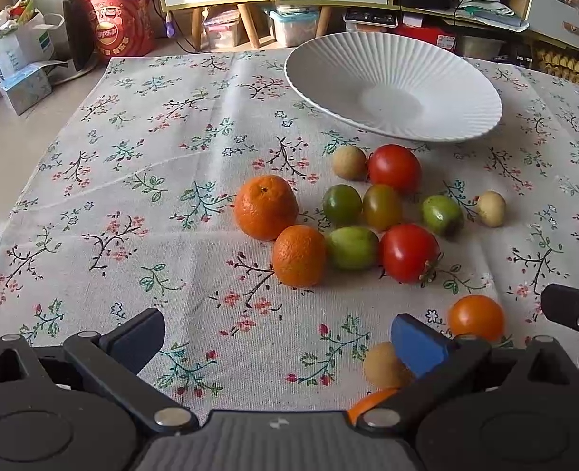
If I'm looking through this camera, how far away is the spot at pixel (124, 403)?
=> 6.2 centimetres.
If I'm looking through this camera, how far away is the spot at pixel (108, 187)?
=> 26.8 centimetres.
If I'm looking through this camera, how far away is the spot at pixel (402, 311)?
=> 20.2 centimetres.
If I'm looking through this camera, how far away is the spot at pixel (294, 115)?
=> 30.5 centimetres.
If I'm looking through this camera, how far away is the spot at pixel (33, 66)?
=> 99.9 centimetres.
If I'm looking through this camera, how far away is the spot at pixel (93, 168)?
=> 28.4 centimetres.
